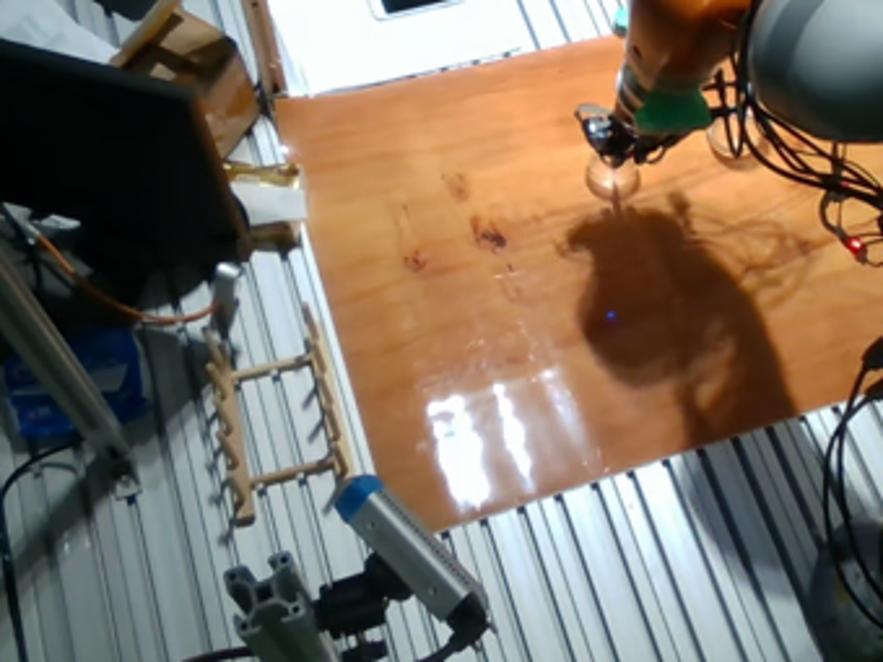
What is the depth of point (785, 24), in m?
0.916
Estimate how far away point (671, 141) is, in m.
1.392
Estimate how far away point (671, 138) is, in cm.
139.1
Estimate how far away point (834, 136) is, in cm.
92.5
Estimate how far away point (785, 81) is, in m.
0.919
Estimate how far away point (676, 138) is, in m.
1.386
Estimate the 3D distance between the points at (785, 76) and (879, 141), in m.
0.089
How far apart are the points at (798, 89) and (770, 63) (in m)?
0.035
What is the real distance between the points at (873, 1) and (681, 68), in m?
0.268
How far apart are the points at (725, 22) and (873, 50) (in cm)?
20.1
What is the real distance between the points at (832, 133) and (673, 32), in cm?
20.2
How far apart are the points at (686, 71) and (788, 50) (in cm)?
22.7
